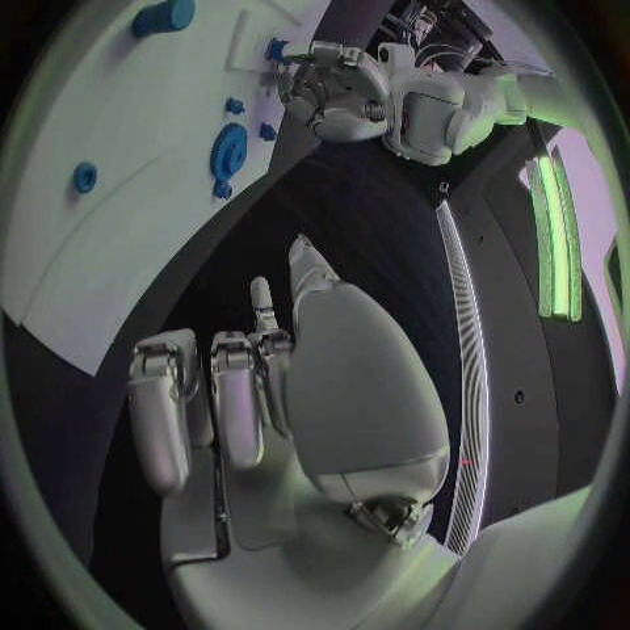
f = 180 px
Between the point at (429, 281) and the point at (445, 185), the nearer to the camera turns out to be the point at (429, 281).
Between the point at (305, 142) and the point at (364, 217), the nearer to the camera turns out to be the point at (305, 142).
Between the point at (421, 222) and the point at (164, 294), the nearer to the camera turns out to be the point at (164, 294).
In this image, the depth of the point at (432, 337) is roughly 107.4 centimetres.
